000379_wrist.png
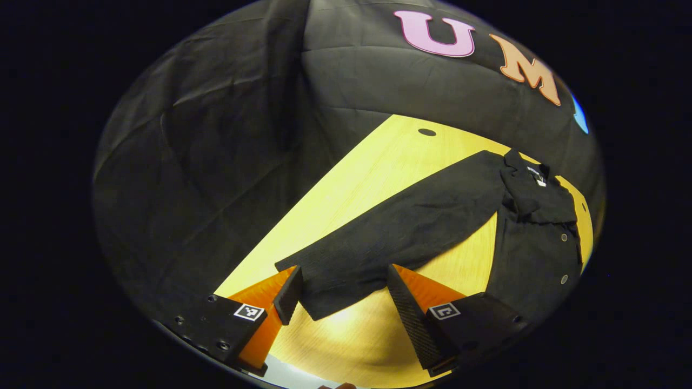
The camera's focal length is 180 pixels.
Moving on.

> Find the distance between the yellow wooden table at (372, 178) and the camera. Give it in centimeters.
26.3 cm or so.
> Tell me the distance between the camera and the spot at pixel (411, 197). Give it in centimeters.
I'd say 22.2 cm.
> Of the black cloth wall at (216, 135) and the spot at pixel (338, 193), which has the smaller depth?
The nearer one is the spot at pixel (338, 193).
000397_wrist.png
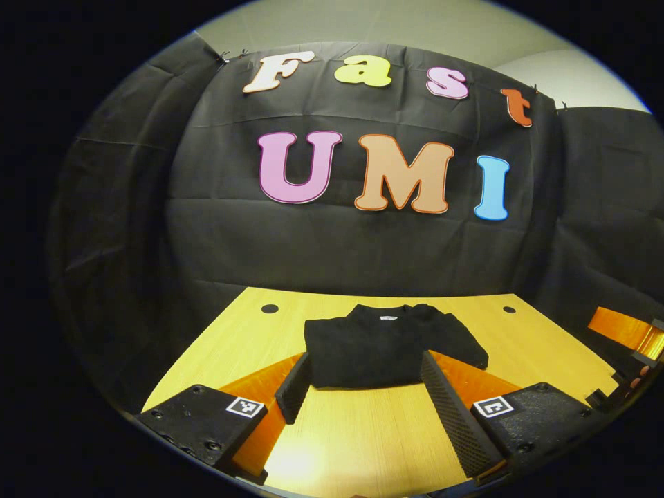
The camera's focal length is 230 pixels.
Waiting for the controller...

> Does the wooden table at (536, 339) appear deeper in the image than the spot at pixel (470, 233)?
No
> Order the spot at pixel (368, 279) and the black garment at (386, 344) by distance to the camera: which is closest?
Pretty sure it's the black garment at (386, 344).
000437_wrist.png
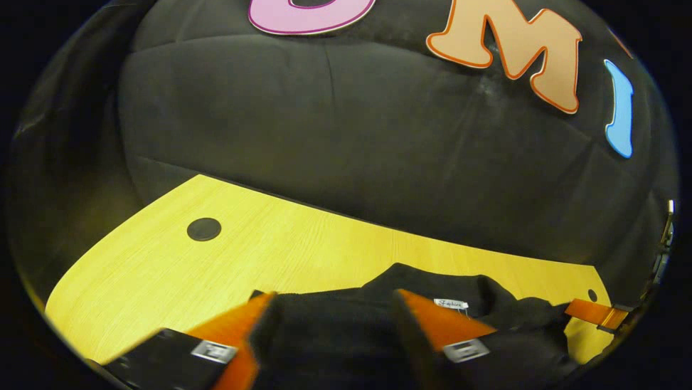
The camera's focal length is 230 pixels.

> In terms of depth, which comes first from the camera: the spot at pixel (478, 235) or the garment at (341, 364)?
The garment at (341, 364) is closer.
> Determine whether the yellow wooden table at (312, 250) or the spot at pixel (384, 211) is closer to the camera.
The yellow wooden table at (312, 250) is nearer the lens.
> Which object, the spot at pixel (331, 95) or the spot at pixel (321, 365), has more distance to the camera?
The spot at pixel (331, 95) is more distant.
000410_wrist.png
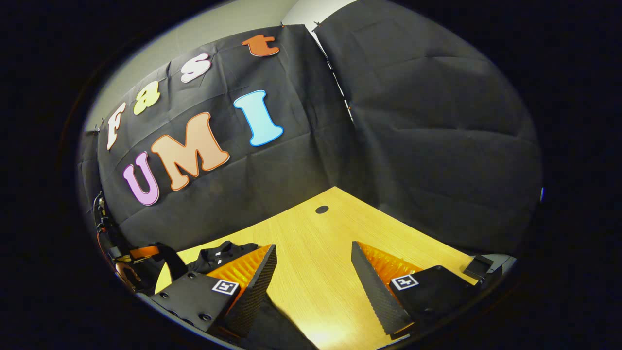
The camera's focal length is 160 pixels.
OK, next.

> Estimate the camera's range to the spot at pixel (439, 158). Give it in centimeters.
It's about 50.3 cm away.
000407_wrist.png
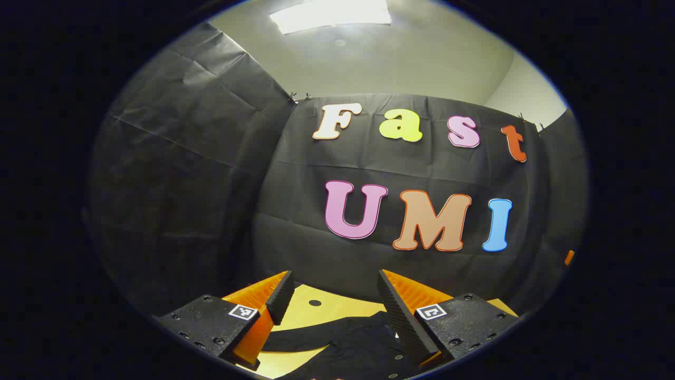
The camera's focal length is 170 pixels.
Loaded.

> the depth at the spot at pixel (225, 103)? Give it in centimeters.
It's about 55.8 cm away.
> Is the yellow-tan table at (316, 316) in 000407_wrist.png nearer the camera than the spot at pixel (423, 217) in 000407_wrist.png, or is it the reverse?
The closer one is the yellow-tan table at (316, 316) in 000407_wrist.png.
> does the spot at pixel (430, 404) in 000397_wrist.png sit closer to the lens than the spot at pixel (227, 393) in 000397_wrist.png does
No
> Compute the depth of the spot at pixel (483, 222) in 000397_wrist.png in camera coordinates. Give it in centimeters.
72.3 cm or so.
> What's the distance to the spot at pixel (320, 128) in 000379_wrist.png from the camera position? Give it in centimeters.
Looks like 73.7 cm.
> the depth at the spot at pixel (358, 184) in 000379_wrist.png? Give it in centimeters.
Roughly 25.5 cm.
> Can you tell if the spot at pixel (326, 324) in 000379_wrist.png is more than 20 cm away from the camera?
No
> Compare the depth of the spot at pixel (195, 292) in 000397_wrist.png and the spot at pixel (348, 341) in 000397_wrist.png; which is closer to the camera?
It's the spot at pixel (348, 341) in 000397_wrist.png.
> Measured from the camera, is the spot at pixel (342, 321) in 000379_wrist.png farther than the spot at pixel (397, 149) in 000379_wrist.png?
No
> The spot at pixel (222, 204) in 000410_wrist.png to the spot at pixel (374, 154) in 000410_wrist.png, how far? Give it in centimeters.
Around 85.9 cm, point to point.
